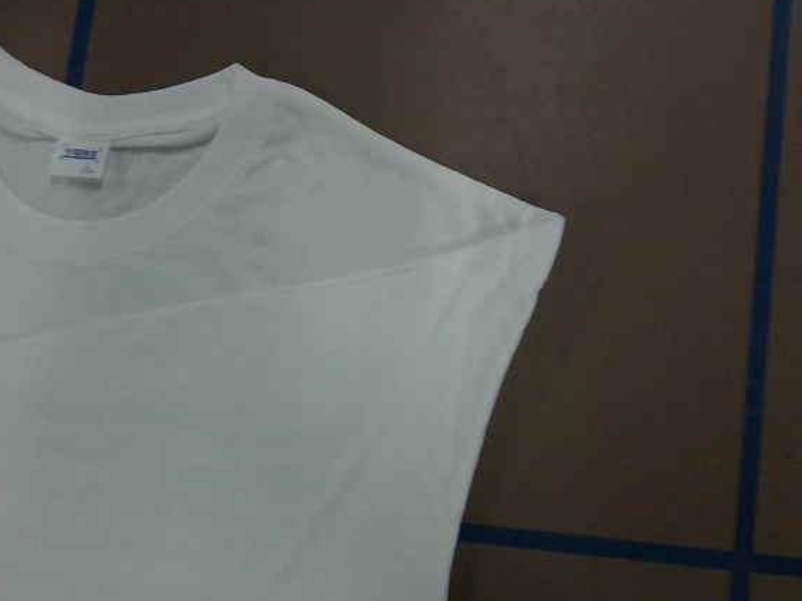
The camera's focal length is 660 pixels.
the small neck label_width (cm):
3.0
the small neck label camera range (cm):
37.4
